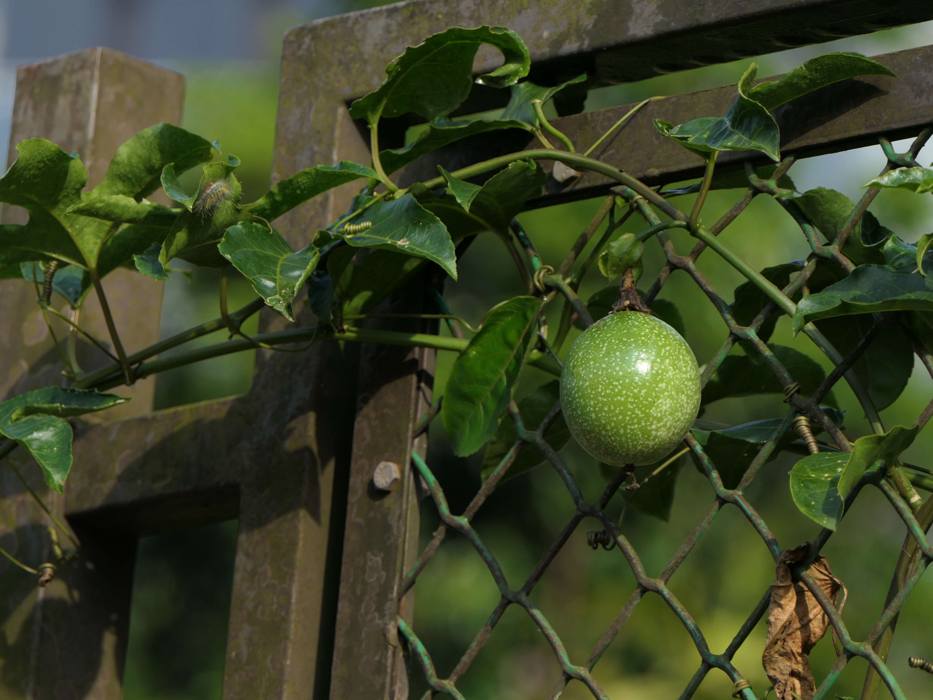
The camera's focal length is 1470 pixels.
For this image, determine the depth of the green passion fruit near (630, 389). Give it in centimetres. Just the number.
53.0
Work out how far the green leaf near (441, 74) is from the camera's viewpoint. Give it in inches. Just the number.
24.3
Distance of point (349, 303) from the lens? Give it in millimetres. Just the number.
644
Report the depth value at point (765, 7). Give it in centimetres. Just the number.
57.9
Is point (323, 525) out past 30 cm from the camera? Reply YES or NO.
YES
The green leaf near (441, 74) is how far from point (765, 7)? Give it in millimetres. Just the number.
135
